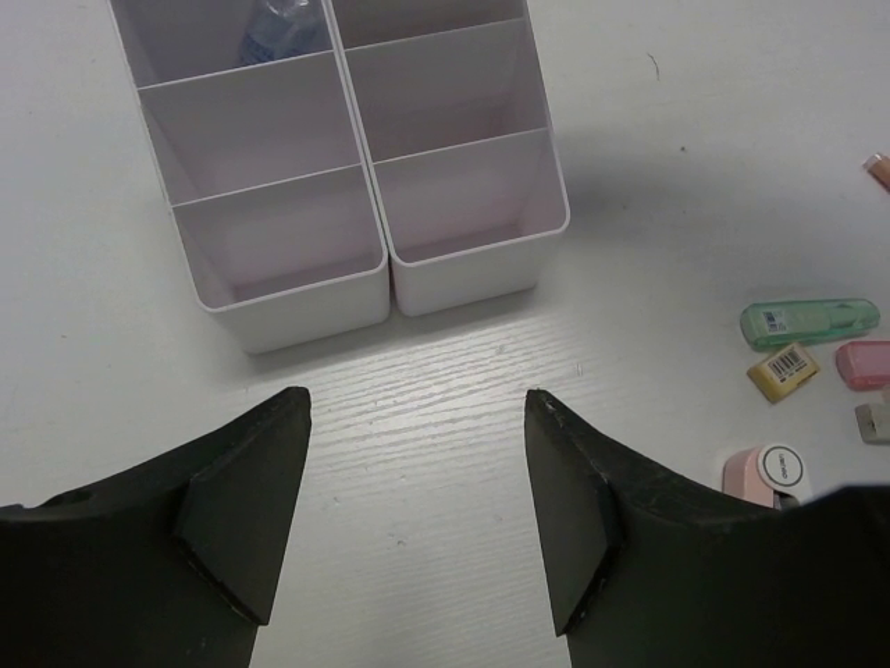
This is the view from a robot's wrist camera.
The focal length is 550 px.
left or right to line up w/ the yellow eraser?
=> right
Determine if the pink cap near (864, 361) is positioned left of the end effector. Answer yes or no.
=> no
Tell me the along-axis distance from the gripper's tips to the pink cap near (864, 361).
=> 11.4 centimetres
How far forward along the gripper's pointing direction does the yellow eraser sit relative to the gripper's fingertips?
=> 10.9 centimetres
